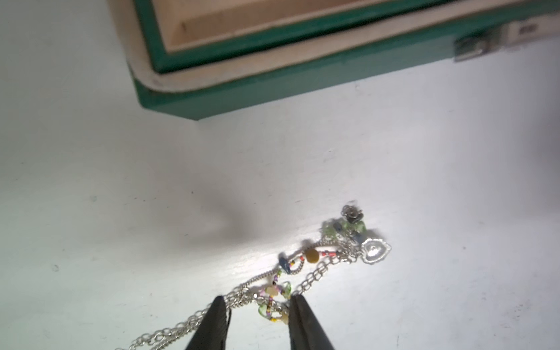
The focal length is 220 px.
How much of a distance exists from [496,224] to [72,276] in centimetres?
24.8

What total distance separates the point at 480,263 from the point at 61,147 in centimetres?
24.6

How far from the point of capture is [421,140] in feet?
0.423

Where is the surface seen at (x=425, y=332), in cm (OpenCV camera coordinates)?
(9.3, 9.5, 15.3)

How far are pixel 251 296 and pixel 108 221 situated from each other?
91 mm

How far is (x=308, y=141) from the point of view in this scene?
121mm

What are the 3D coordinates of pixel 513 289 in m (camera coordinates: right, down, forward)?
(0.146, 0.068, 0.155)

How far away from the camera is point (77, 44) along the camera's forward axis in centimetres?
9.9

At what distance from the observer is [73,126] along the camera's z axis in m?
0.104

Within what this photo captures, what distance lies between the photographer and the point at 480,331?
0.158 metres

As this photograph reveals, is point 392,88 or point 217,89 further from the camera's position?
point 392,88

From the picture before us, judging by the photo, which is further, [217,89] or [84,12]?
[84,12]

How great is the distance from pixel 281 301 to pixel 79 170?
0.433 feet

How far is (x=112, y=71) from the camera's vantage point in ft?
0.338

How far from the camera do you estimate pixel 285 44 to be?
0.060m

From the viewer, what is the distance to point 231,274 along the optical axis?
0.425 feet

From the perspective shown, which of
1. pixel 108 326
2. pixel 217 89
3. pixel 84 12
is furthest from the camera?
pixel 108 326

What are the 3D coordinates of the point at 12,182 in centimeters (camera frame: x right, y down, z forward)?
(-14.0, 0.3, 10.5)

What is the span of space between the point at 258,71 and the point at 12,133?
0.136m

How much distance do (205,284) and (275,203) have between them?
0.203 ft

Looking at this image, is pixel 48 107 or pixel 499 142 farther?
pixel 499 142

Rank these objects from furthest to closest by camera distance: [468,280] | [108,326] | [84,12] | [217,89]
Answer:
[468,280]
[108,326]
[84,12]
[217,89]

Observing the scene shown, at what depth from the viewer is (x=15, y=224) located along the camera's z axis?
108 mm
